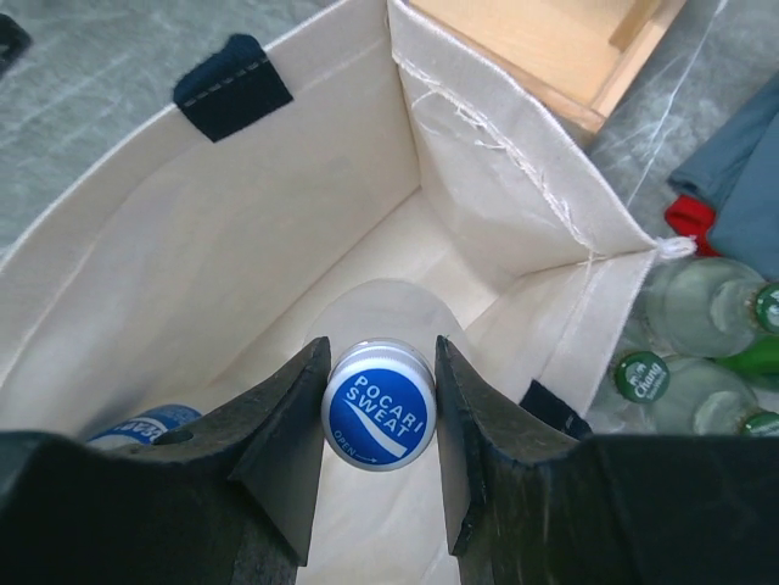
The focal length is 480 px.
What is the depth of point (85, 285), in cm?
20.3
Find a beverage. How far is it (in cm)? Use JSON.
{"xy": [707, 307], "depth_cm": 27.2}
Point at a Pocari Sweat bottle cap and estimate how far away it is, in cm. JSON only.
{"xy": [380, 395], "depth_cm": 11.3}
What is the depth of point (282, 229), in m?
0.320
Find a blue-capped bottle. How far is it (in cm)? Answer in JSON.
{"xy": [391, 346], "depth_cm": 12.0}
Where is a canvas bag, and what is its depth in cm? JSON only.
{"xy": [179, 273], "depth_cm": 25.5}
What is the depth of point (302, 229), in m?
0.339
